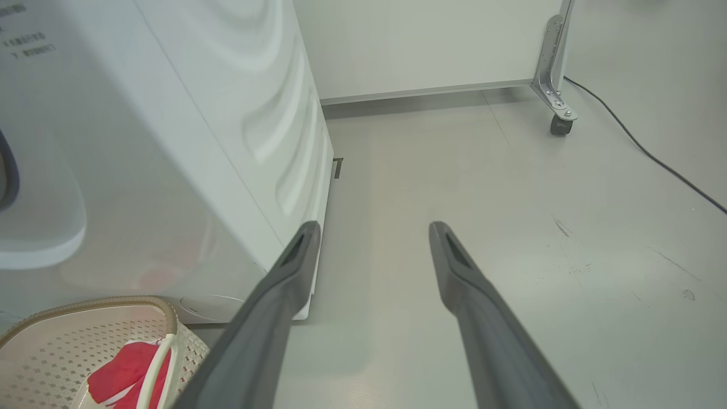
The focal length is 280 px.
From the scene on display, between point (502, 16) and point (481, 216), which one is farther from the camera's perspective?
point (502, 16)

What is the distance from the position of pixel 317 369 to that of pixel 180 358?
7.62 inches

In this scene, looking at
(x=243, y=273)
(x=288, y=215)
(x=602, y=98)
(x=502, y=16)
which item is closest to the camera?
(x=243, y=273)

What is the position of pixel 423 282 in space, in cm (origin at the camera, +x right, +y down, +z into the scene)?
(11.6, 11.1, 51.3)

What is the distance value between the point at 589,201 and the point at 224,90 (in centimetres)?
70.4

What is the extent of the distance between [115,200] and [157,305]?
0.643 feet

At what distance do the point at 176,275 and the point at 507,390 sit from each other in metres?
0.385

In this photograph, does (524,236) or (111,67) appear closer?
(111,67)

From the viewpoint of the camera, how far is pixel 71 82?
0.162 m

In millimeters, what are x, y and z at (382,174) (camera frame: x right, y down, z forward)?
(57, -129, 736)

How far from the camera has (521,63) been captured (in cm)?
76.1

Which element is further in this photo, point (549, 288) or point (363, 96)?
point (363, 96)

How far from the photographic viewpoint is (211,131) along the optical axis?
0.253 m

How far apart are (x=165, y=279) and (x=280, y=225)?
15.8 cm

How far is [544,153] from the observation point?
2.292ft

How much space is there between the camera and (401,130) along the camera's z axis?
861 mm

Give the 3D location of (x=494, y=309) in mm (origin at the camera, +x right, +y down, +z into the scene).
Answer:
(35, 23, 71)

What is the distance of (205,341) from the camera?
0.477 meters

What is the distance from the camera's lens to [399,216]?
63.0 cm

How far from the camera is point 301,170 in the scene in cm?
50.6

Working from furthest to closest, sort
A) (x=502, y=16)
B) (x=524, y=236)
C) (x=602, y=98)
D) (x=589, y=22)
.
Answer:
(x=589, y=22) → (x=602, y=98) → (x=502, y=16) → (x=524, y=236)

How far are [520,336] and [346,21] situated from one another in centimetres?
83.4

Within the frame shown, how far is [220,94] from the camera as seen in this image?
27.0cm
